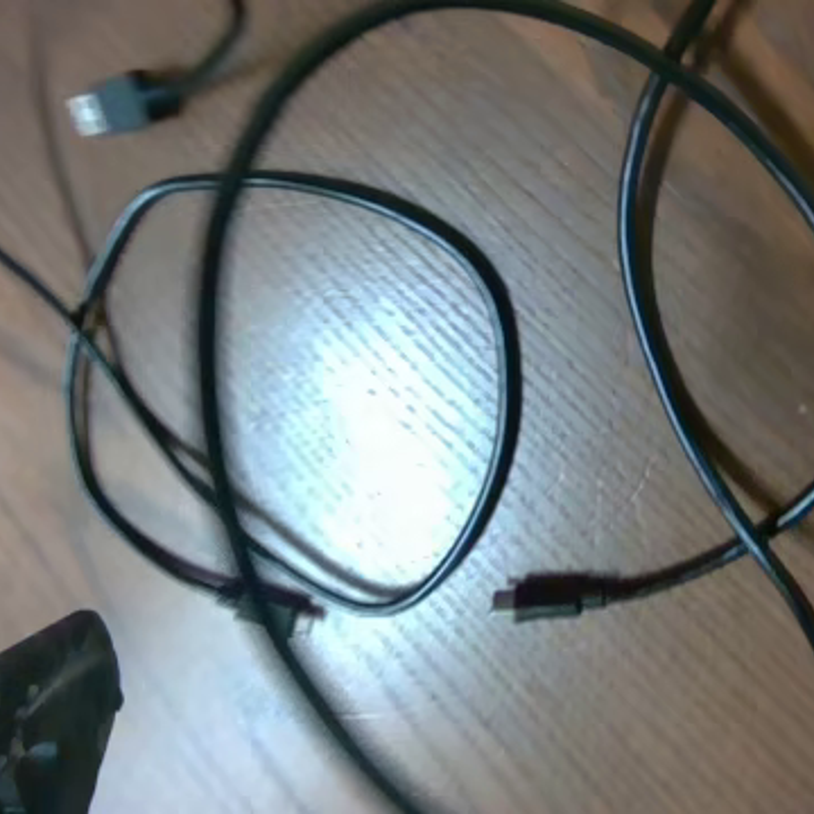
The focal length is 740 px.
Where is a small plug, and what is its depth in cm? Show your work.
Location: (546, 595)
Edges: (494, 598), (609, 598)
Size in pixels = 609 - 494 = 115 px
Real size ≈ 3.4 cm
Distance = focal length × real size / size in pixels = 740 × 3.4 / 115 = 21.9 cm
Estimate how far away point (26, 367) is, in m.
0.266
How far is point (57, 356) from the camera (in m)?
0.259
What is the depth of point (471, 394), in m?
0.205
